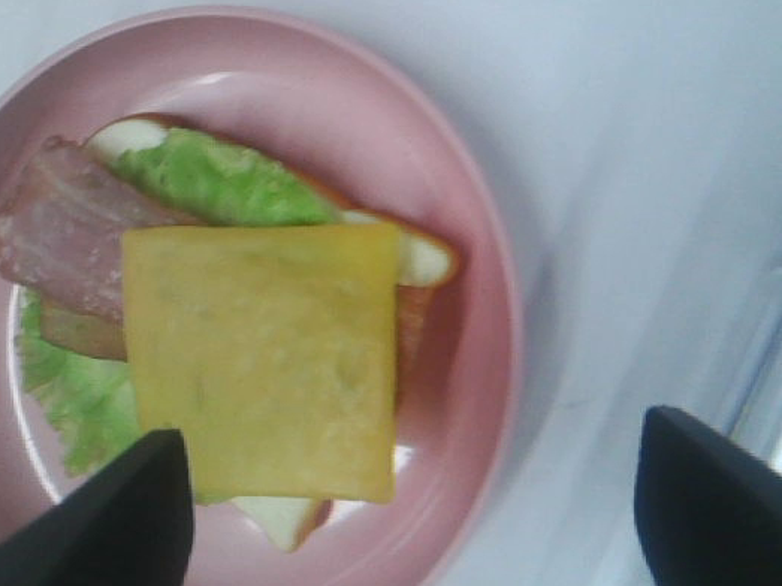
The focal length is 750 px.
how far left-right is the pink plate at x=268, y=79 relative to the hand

4.0 centimetres to the left

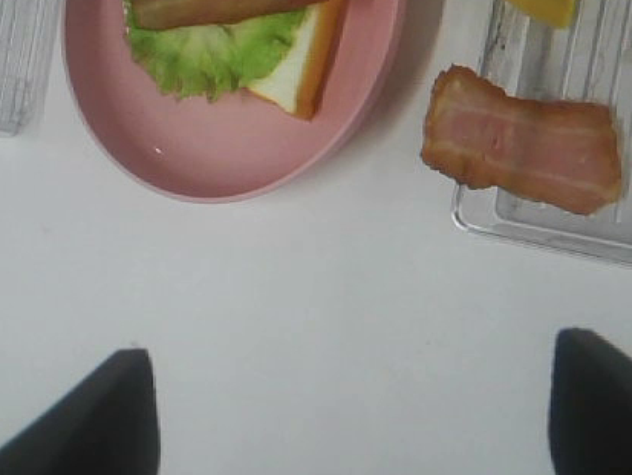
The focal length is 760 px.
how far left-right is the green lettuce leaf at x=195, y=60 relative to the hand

7.0 centimetres to the left

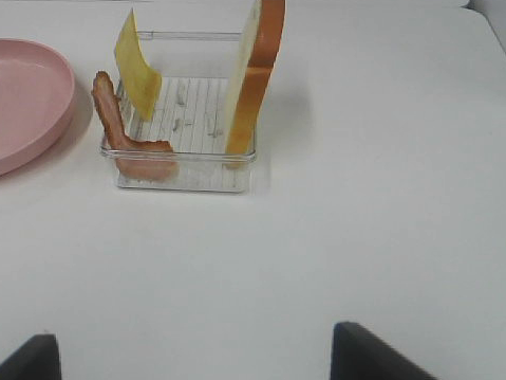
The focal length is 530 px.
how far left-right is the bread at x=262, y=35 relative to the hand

6.2 centimetres to the right

